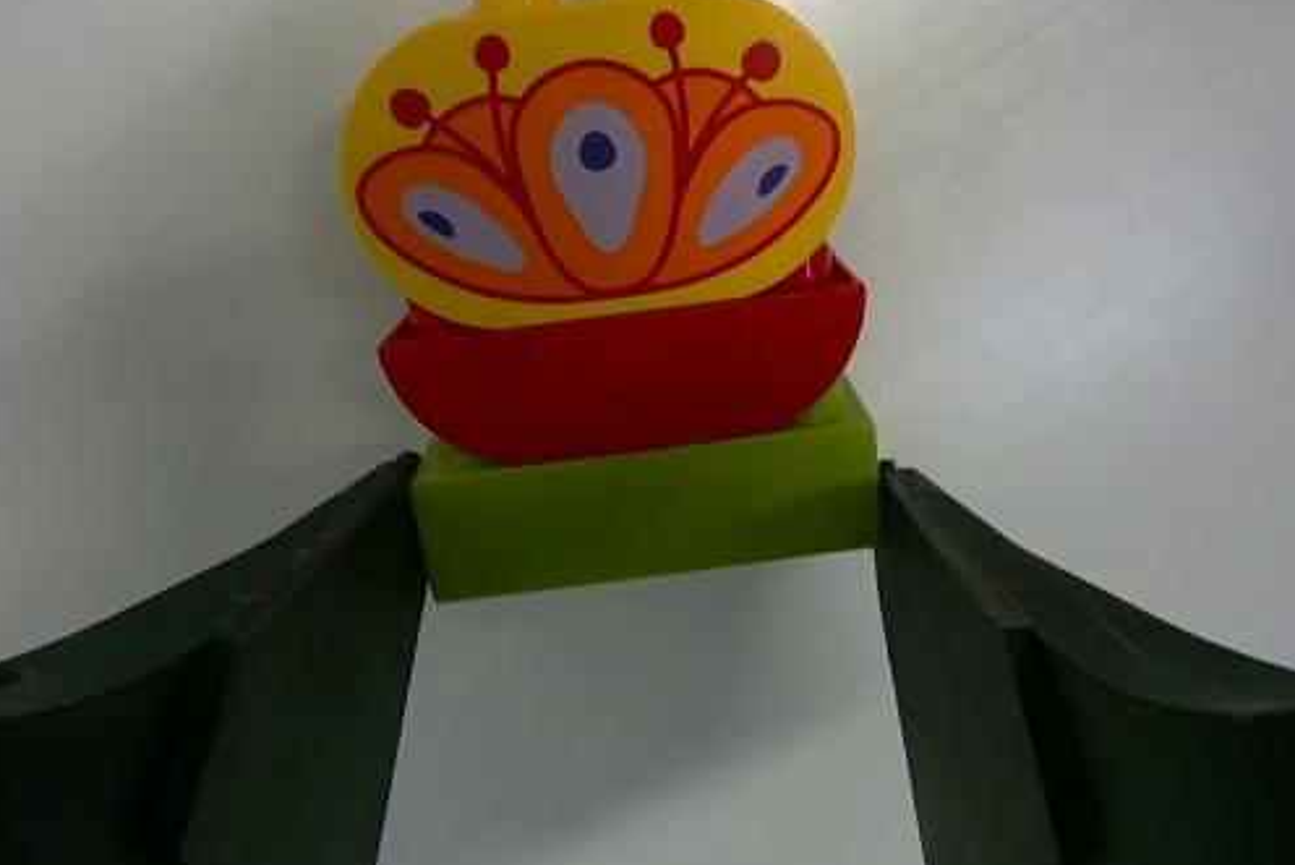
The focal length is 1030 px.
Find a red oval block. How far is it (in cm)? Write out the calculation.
Position in the image: (732, 367)
Edge pixels: (401, 397), (856, 334)
Apparent size = sqrt((856 - 401)^2 + (397 - 334)^2) = 459 px
Real size: about 6.0 cm
Distance = focal length * real size / apparent size = 1030 * 6.0 / 459 = 13.5 cm
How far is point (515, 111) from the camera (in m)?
0.118
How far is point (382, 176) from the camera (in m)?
0.121
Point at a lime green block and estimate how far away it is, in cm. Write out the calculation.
Position in the image: (789, 492)
Edge pixels: (419, 526), (874, 461)
Apparent size = sqrt((874 - 419)^2 + (526 - 461)^2) = 460 px
Real size: about 6.2 cm
Distance = focal length * real size / apparent size = 1030 * 6.2 / 460 = 13.9 cm
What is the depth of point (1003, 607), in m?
0.091
